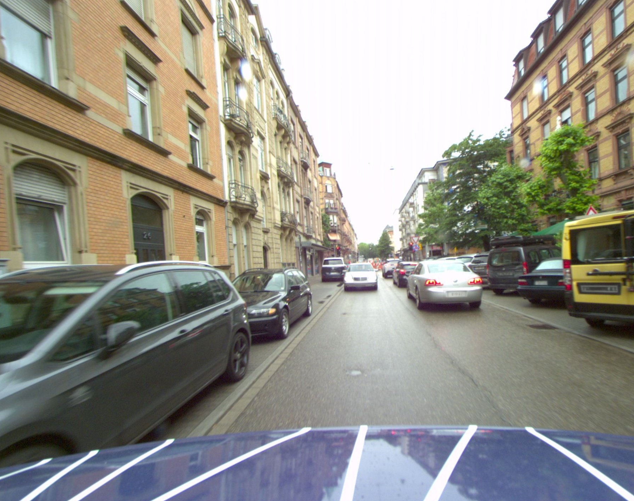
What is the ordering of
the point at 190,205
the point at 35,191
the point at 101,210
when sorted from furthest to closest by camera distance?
the point at 190,205, the point at 101,210, the point at 35,191

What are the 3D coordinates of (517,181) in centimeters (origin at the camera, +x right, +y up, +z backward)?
(1524, 525, -2262)

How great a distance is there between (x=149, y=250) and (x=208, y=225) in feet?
11.0

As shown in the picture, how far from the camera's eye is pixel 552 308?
27.8 feet

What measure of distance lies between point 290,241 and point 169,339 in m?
21.9

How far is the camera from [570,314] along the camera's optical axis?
5.26 metres

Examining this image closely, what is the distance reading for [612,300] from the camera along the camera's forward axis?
4742 millimetres

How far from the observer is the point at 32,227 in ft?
23.6

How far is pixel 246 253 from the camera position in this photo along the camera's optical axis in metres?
17.0

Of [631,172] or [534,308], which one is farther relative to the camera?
[631,172]

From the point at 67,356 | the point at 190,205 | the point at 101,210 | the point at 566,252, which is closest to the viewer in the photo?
the point at 67,356

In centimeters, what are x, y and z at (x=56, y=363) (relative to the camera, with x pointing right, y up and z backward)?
(-158, -71, -223)

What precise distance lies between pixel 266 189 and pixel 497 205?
16.0 meters

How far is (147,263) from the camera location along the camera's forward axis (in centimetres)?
956

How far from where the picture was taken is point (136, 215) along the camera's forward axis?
10424 millimetres

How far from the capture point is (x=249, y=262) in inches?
665

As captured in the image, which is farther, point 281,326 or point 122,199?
point 122,199

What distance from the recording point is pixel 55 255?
7.19 meters

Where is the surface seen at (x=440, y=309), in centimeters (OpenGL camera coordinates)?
(400, -188, -978)

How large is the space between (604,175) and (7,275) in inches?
976

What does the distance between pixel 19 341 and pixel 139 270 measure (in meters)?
6.01

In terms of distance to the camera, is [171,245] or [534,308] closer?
[534,308]

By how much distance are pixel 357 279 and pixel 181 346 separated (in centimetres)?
1354
